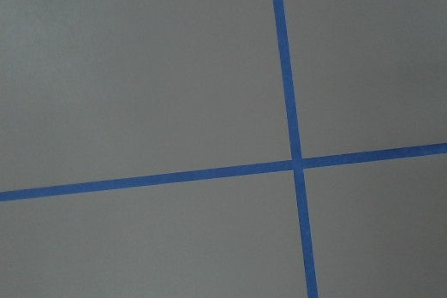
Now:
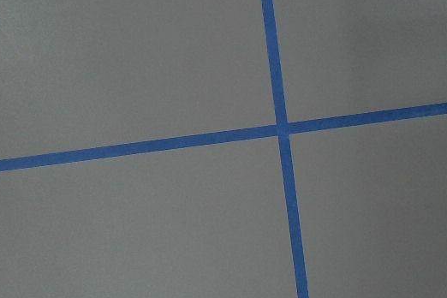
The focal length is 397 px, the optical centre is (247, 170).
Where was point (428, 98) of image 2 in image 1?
[434, 137]
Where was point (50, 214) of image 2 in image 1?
[91, 234]
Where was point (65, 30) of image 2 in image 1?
[109, 75]
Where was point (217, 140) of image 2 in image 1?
[238, 172]
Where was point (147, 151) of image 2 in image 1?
[176, 181]
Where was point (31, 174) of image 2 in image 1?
[76, 199]
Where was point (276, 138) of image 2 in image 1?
[291, 172]
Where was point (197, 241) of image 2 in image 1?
[218, 263]
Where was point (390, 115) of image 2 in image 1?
[397, 153]
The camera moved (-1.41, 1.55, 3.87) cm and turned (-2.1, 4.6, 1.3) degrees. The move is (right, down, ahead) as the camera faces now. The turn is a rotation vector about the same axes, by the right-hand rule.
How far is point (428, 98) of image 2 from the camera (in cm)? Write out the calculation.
In image 1: (434, 137)
Lens distortion: small
Without the rotation = (434, 137) rotated by (2.1, -4.6, -1.3) degrees = (396, 120)
Shift in x = 396 − 428 = -32 px
Pixels from centre = 396 − 247 = 149 px
Depth = (focal length × move right − pixels from centre × move ahead) ÷ shift = (397 × (-1.41) − 149 × 3.87) ÷ (-32) = (-559.77 − 576.63) ÷ (-32) = -1136.4 ÷ (-32) = 35.5 cm
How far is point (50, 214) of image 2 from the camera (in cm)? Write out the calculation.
In image 1: (91, 234)
Lens distortion: small
Without the rotation = (91, 234) rotated by (2.1, -4.6, -1.3) degrees = (55, 225)
Shift in y = 225 − 214 = 11 px
Pixels from centre = 225 − 170 = 55 px
Depth = (focal length × move down − pixels from centre × move ahead) ÷ shift = (397 × 1.55 − 55 × 3.87) ÷ 11 = (615.35 − 212.85) ÷ 11 = 402.5 ÷ 11 = 36.6 cm
